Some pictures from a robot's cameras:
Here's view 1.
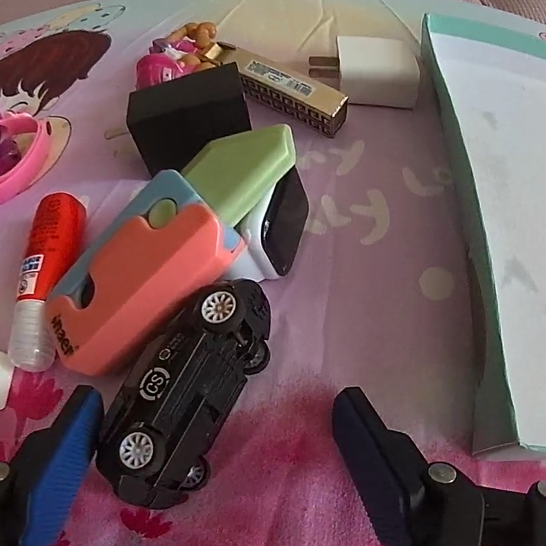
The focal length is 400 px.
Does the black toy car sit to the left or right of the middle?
left
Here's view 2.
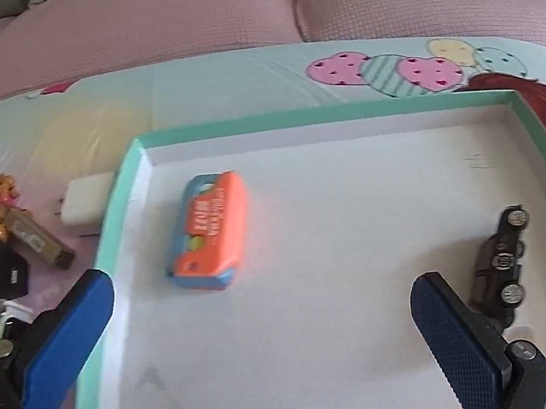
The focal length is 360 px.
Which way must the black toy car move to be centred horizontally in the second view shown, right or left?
left
